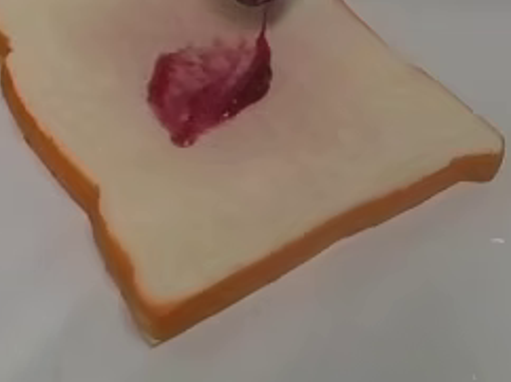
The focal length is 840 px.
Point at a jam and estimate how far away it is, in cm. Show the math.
Position in the image: (199, 85)
Edge pixels: (150, 107), (271, 69)
Span in pixels = √((271 - 150)² + (107 - 69)²) = 127 px
True span ≈ 3.6 cm
Distance = focal length · true span / span in pixels = 840 · 3.6 / 127 = 23.8 cm
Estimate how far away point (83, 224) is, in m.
0.208
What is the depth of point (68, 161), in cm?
21.0
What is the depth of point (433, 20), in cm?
26.6
